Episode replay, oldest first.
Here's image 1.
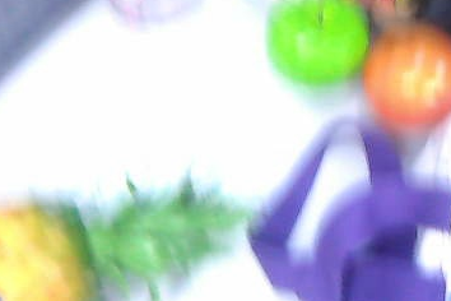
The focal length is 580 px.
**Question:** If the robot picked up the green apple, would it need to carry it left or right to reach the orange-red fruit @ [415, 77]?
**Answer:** right

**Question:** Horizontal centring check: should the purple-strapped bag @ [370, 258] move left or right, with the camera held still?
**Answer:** left

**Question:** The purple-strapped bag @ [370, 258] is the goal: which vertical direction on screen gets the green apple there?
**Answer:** down

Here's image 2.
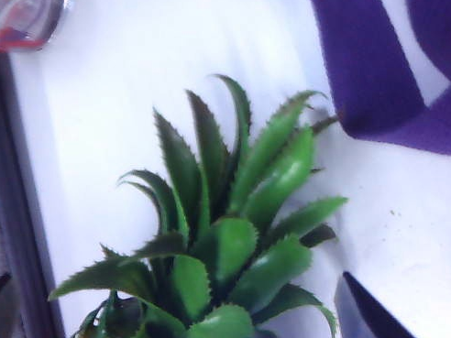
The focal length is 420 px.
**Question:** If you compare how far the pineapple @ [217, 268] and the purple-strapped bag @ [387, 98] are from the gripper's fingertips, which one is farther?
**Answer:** the purple-strapped bag

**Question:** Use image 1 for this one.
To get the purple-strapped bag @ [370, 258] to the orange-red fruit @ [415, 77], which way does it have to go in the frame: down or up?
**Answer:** up

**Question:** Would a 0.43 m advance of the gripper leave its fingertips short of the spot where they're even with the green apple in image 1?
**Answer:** nope

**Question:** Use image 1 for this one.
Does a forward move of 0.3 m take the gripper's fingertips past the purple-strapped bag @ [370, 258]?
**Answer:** yep

